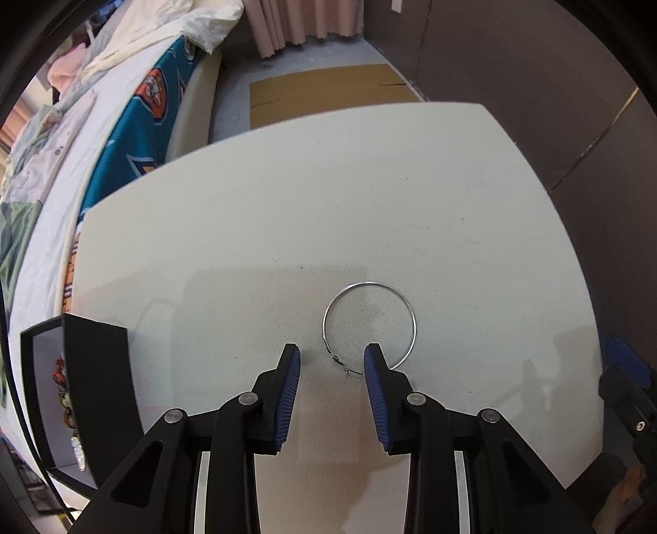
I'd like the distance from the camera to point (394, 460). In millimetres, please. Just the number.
112
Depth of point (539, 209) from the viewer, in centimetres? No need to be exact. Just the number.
14
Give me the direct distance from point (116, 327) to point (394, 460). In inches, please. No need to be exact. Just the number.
8
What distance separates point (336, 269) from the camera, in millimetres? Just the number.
141
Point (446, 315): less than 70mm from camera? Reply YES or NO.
NO
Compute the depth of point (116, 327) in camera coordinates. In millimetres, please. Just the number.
125
